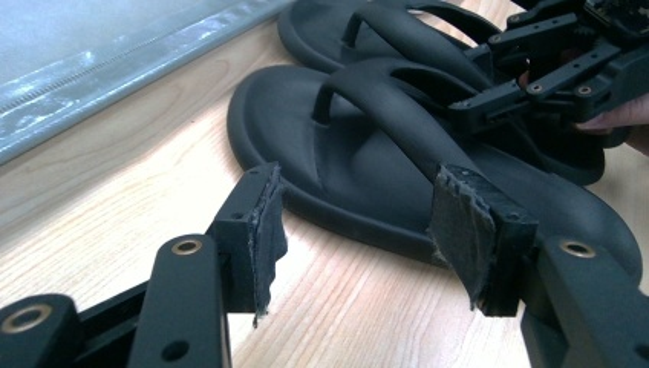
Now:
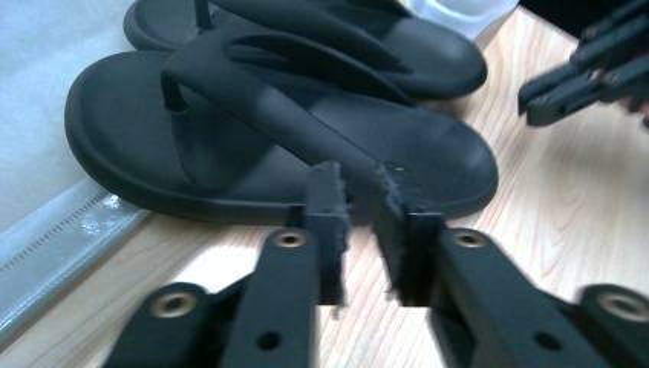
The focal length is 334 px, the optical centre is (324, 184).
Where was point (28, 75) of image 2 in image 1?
out of view
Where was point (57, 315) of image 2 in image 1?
out of view
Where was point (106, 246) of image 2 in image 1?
[15, 152]
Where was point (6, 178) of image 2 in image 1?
out of view
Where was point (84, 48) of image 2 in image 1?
out of view
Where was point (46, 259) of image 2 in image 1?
out of view
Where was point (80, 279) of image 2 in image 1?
out of view
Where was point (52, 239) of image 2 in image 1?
out of view
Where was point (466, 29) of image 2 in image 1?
out of view
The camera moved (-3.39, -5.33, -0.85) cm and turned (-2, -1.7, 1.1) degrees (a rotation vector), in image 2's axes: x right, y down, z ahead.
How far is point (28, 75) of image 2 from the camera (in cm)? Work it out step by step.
Same point in image 1: out of view, so can't triangulate
Depth ≈ 22.3 cm
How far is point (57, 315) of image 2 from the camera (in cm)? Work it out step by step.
Same point in image 1: out of view, so can't triangulate
Depth ≈ 16.5 cm
